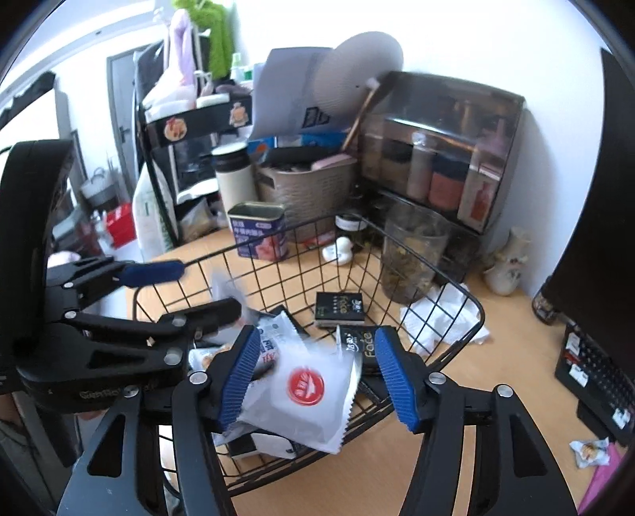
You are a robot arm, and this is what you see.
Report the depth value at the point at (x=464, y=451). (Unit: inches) Its depth is about 6.6 in.
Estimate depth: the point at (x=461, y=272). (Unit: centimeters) It's about 31.7 cm away.
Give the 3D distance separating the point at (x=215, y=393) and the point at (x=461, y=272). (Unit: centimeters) They're about 35.2 cm apart.
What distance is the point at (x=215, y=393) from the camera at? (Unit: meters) Close to 0.069 m.
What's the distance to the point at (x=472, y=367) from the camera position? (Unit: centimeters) Roughly 24.6 cm from the viewpoint.
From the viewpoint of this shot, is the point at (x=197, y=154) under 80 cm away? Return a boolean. False
